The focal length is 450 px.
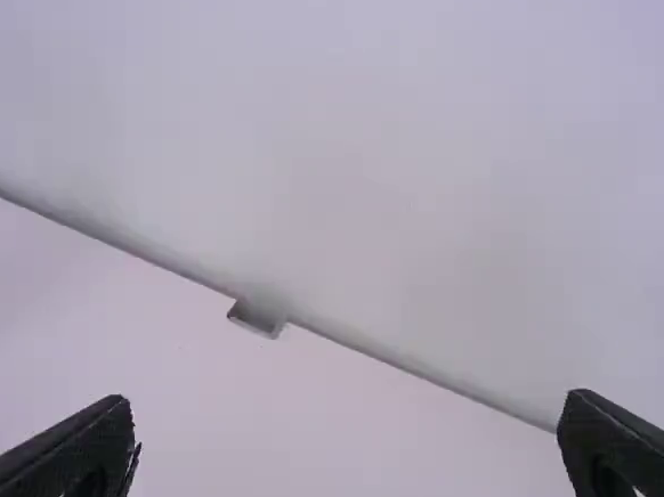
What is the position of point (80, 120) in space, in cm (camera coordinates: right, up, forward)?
(-27.4, 14.0, 49.5)

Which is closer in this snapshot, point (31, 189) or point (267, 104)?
point (267, 104)

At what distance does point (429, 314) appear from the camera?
47.6cm

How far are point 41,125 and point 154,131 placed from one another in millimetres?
161

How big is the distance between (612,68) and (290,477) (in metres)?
0.418

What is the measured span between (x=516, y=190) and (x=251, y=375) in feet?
1.047

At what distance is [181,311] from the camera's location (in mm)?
517

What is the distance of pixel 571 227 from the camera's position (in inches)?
14.43

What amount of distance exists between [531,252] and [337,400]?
0.811ft

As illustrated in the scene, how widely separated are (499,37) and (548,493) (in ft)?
1.417

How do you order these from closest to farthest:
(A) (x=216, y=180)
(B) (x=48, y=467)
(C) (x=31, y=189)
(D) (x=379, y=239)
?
1. (B) (x=48, y=467)
2. (D) (x=379, y=239)
3. (A) (x=216, y=180)
4. (C) (x=31, y=189)

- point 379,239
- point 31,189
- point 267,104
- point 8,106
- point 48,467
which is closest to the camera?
point 48,467

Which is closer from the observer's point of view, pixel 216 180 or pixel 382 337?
pixel 216 180

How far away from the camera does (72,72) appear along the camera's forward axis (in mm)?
461

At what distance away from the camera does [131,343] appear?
1.557 feet

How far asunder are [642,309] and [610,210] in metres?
0.107

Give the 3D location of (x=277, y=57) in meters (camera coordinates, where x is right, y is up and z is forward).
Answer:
(-0.045, 0.159, 0.375)

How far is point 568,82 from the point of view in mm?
310

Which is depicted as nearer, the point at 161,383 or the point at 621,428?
the point at 621,428

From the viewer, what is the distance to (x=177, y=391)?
17.59 inches

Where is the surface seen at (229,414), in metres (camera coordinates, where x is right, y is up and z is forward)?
(-0.100, -0.163, 0.440)

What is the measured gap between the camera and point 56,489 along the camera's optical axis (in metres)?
0.072

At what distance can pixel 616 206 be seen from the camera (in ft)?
1.131
